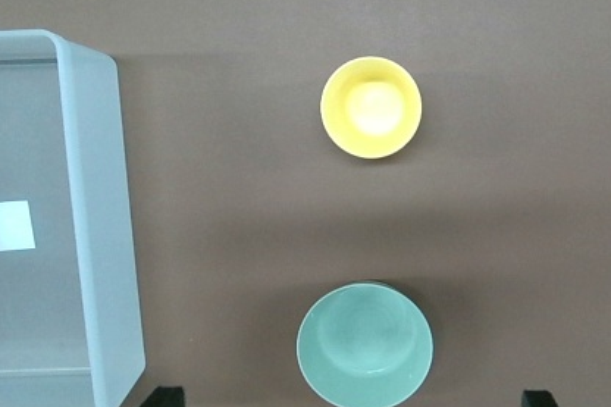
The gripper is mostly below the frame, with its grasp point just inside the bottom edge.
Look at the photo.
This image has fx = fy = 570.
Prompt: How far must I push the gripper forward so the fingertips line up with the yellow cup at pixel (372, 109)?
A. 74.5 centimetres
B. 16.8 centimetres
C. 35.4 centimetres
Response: C

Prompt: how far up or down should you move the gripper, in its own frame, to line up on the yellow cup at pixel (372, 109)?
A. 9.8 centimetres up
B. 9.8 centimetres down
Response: A

